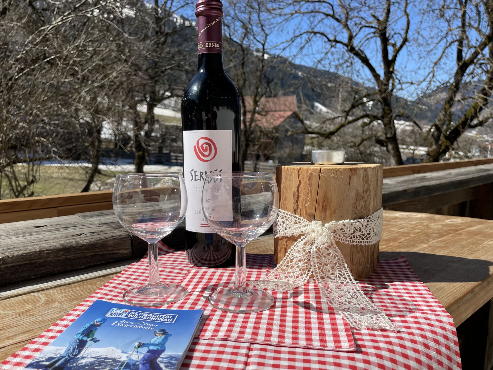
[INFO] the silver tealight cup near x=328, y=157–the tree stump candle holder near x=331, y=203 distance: 0.07 metres.
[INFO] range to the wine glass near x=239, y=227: 0.51 metres.
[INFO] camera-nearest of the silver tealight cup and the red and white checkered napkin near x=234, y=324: The red and white checkered napkin.
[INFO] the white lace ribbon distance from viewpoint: 0.56 metres.
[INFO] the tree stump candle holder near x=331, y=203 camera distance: 0.56 metres.
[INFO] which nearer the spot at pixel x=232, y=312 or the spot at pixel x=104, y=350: The spot at pixel x=104, y=350.
